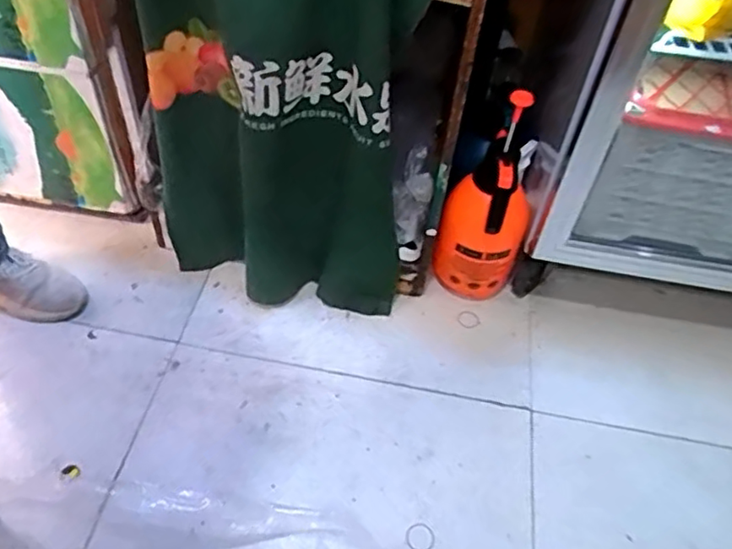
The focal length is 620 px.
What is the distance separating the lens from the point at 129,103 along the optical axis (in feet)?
3.17

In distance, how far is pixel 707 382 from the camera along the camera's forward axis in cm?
104.2

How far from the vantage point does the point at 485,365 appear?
1.06 meters

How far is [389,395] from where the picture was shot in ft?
3.32

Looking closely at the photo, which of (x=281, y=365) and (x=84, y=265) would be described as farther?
(x=84, y=265)

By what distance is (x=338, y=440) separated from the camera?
961 millimetres

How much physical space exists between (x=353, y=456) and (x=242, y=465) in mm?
166

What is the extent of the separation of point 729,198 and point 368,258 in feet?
1.80

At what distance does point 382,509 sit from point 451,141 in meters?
0.54

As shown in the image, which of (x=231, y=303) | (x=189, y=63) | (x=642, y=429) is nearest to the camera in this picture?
(x=189, y=63)

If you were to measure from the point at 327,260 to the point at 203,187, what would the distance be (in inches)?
9.77

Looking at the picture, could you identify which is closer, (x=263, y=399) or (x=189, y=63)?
(x=189, y=63)

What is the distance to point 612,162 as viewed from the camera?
92.4 centimetres

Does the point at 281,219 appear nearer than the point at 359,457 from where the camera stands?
No

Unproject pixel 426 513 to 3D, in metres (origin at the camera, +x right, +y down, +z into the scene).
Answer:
(0.086, 0.342, 0.889)

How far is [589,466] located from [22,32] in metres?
1.10

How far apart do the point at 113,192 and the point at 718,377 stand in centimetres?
112.5

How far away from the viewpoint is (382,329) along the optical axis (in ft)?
3.65

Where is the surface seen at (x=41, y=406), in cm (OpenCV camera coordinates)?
(-51.4, 20.9, 96.4)

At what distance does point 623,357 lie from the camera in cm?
105.5

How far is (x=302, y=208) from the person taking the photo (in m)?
1.04

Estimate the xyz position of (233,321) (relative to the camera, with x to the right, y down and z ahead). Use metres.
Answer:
(-0.236, 0.084, 1.095)

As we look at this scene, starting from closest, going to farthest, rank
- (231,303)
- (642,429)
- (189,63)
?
(189,63) → (642,429) → (231,303)
